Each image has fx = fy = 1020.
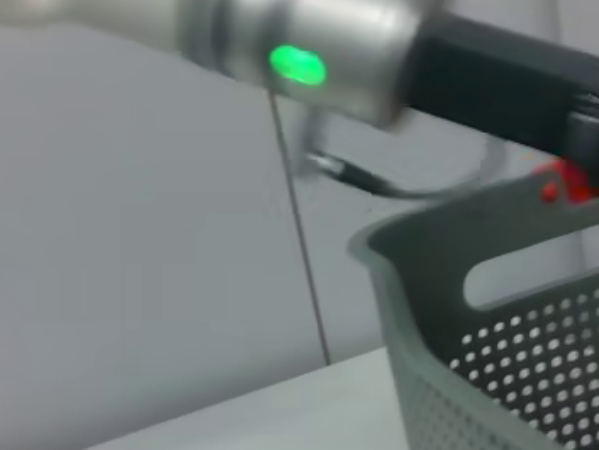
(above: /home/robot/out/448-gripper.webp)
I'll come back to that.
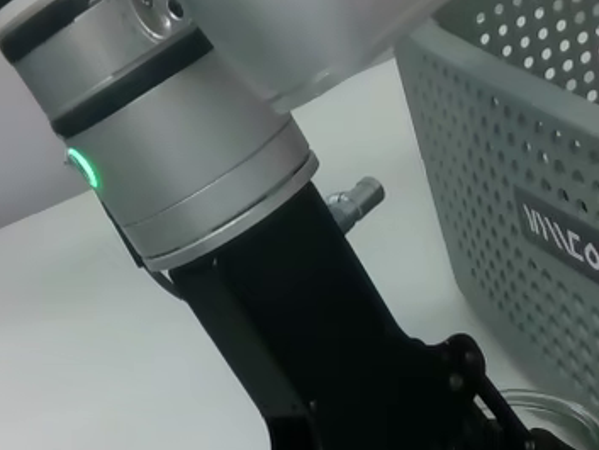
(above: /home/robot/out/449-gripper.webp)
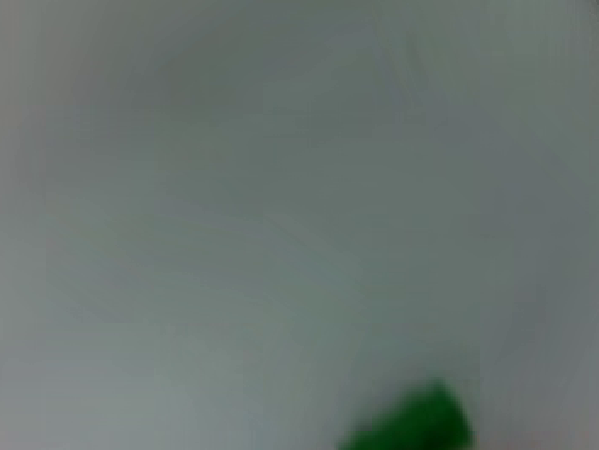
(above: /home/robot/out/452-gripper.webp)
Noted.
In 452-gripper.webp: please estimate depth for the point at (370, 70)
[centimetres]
roughly 30.6 centimeters
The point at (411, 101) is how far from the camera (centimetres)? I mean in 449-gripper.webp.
roughly 43.3 centimeters
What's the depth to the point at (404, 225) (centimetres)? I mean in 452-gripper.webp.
roughly 29.1 centimeters
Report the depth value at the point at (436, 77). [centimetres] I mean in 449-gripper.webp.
roughly 39.0 centimeters
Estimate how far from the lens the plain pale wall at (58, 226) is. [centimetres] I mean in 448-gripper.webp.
roughly 77.9 centimeters
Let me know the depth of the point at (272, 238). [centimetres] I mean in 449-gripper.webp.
roughly 27.5 centimeters
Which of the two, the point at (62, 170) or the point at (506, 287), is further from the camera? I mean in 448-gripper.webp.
the point at (506, 287)
